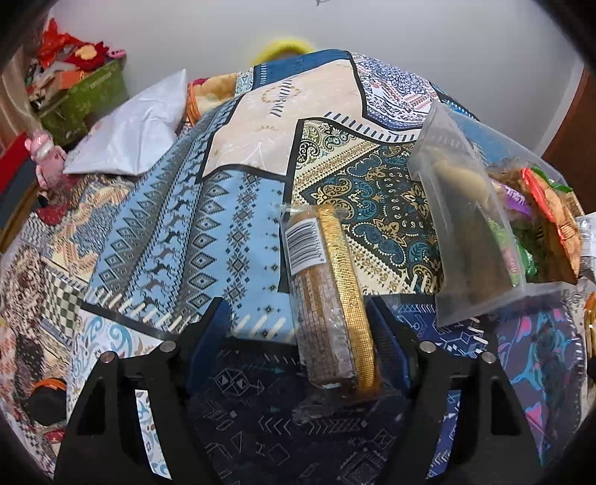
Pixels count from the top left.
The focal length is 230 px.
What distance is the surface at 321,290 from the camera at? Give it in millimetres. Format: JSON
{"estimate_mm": 112}
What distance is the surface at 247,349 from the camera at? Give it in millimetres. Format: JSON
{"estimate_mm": 113}
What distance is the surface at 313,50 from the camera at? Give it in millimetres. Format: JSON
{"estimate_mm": 843}
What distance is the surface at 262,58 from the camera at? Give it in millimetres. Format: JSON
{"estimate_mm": 866}
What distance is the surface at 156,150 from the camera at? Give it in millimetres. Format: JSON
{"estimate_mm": 439}
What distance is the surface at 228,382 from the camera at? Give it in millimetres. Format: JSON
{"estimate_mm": 104}
